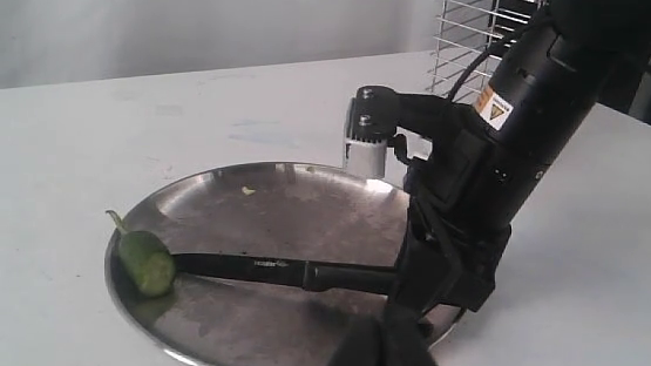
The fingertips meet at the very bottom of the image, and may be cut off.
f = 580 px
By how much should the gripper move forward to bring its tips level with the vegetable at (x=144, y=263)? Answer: 25.0 cm
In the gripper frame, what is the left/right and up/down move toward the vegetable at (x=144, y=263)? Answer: 15.4 cm left; 10.2 cm down
